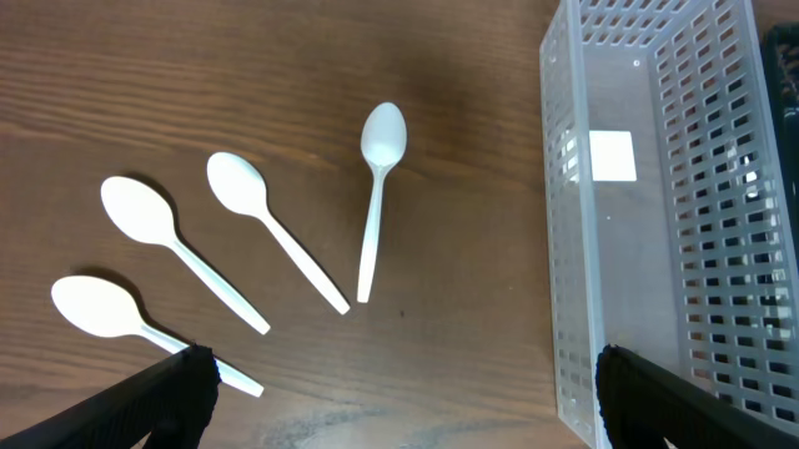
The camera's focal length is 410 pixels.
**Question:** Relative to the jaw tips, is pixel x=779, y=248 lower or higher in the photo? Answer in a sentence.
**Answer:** In the photo, pixel x=779, y=248 appears higher than the jaw tips.

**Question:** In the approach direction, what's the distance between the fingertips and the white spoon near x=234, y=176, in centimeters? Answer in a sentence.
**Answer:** The forward distance from the fingertips along the gripper's pointing direction to the white spoon near x=234, y=176 is 23.9 cm.

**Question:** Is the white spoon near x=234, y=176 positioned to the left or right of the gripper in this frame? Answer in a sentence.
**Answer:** Measured against the claw, the white spoon near x=234, y=176 lies left.

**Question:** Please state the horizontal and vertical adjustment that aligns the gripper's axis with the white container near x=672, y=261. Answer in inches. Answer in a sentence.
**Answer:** To line the gripper up with the white container near x=672, y=261 in its own frame, it should move 8.8 in to the right and 4.0 in down.

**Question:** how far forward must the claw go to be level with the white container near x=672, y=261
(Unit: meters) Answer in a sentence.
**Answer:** Along the gripper's pointing direction, the white container near x=672, y=261 lies ahead of the fingertips by 0.216 m.

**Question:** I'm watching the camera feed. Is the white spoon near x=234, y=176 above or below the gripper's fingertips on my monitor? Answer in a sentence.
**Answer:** In the picture, the white spoon near x=234, y=176 is above the gripper's fingertips.

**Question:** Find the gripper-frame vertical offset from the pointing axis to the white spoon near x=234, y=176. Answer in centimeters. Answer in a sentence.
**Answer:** For the arm to point straight at the white spoon near x=234, y=176, its up/down shift in the end effector's frame is 3.6 cm down.

